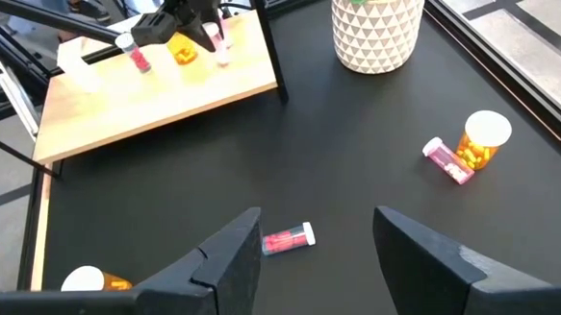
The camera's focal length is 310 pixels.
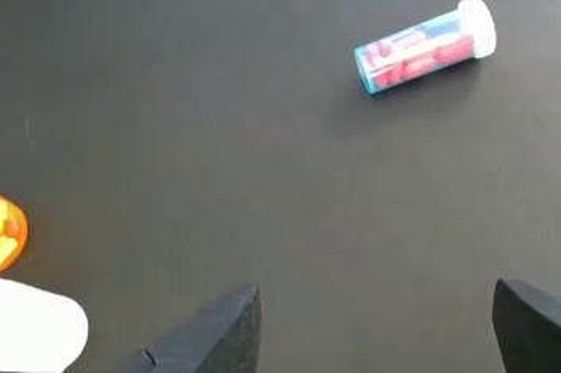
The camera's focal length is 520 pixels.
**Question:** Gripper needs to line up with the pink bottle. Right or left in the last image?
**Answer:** Right.

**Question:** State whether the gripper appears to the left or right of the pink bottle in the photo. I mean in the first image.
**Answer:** Left.

